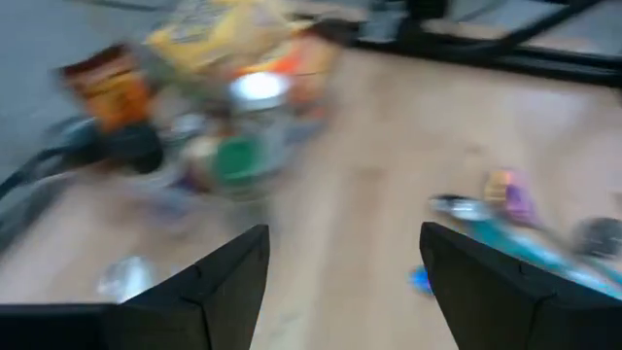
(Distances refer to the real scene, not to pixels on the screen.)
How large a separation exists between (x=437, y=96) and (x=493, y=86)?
0.351ft

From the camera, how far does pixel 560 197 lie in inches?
14.66

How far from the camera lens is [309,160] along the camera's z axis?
39.4cm

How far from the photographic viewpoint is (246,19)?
0.37 metres

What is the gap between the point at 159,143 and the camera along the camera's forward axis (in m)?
0.25

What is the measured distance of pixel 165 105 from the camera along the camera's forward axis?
42.8 cm

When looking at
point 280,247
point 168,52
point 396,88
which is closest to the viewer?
point 280,247

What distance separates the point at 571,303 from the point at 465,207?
321 millimetres

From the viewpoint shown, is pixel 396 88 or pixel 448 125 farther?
pixel 396 88

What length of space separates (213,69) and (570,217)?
44.7cm

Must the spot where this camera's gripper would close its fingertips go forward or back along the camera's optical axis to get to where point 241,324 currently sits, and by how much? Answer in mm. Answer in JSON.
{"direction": "back", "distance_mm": 32}

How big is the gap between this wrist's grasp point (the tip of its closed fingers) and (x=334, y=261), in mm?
211

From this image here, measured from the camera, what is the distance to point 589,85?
1.739 ft

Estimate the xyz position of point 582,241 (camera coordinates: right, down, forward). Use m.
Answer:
(0.288, 0.068, 0.332)

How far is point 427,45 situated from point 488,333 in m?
0.58

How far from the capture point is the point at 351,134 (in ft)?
1.41

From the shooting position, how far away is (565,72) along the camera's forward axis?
0.53 metres

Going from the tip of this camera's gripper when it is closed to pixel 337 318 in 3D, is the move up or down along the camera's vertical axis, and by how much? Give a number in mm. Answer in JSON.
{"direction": "down", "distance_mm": 104}

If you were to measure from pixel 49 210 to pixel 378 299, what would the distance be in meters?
0.35

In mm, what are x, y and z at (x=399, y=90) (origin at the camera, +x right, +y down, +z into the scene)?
(137, -138, 498)

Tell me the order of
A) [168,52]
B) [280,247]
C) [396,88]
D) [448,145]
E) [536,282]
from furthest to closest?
1. [396,88]
2. [448,145]
3. [168,52]
4. [280,247]
5. [536,282]

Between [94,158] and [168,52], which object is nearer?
[94,158]

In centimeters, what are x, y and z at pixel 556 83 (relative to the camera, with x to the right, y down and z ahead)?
(41.3, -16.1, 52.9)

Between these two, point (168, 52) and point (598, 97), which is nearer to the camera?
point (168, 52)

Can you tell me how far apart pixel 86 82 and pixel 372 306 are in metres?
0.35

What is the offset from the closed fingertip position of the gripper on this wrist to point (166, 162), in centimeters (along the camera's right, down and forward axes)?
(-13.0, -3.1, 14.7)

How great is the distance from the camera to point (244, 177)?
0.23m
